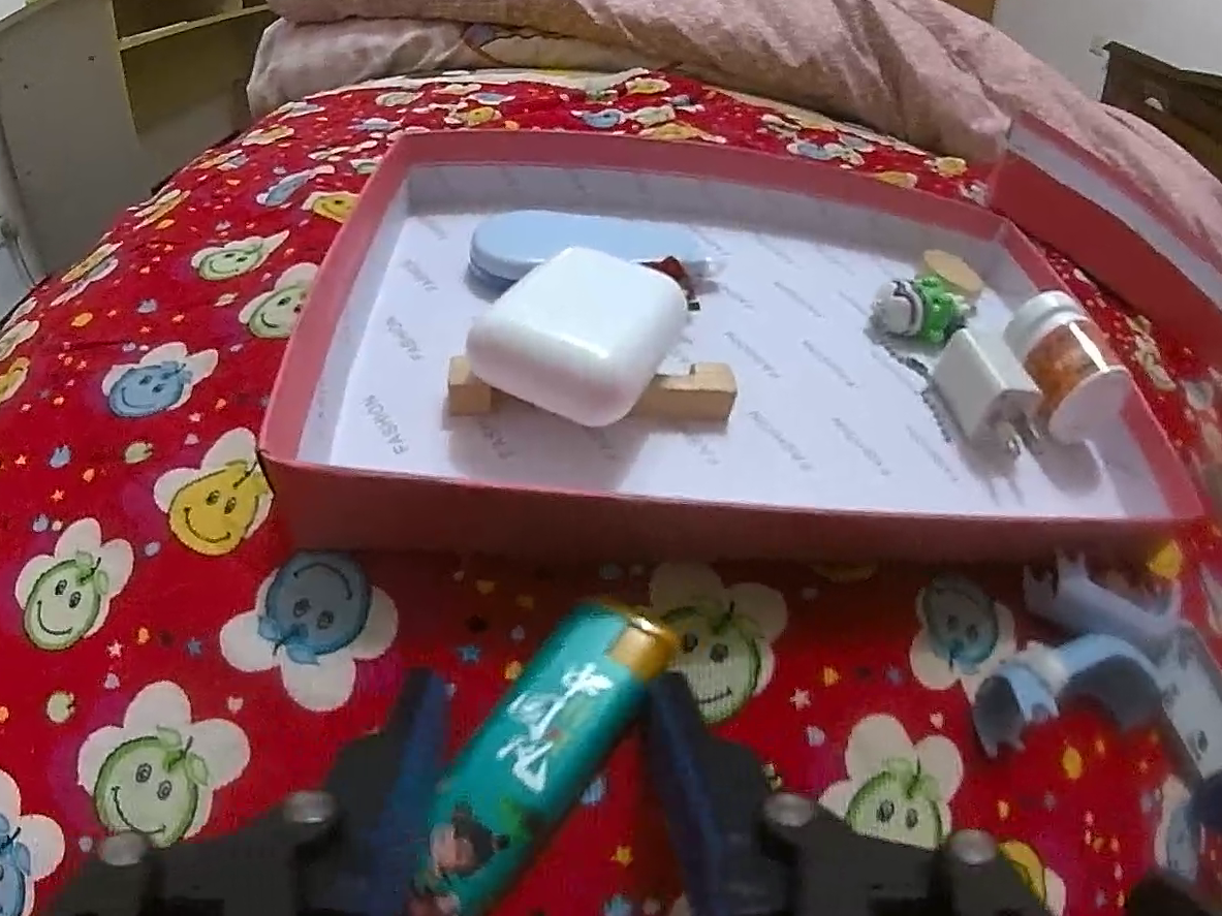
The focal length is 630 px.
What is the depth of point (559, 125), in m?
0.338
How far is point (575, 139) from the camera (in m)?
0.213
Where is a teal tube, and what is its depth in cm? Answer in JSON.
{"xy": [536, 763], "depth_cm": 10.6}
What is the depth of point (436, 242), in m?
0.214
